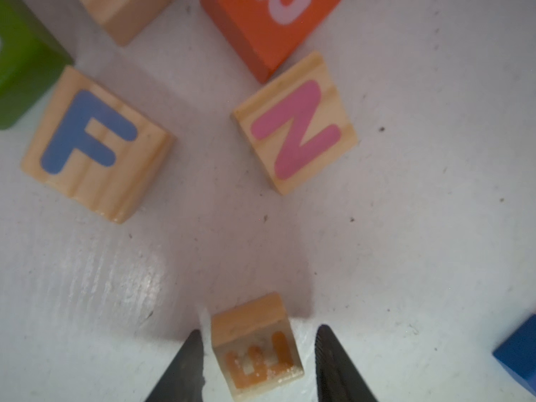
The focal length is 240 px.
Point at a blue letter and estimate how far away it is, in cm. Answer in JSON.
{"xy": [88, 107], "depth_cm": 6.4}
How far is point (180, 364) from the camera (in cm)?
7.6
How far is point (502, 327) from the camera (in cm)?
12.5
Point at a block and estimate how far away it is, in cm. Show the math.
Position in the image: (97, 150)
Edges: (67, 196), (122, 101)
Apparent size = sqrt((122 - 67)**2 + (196 - 101)**2) = 110 px
Real size ~ 3.0 cm
Distance from the camera = focal length * real size / apparent size = 240 * 3.0 / 110 = 6.5 cm
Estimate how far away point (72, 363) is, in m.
0.096
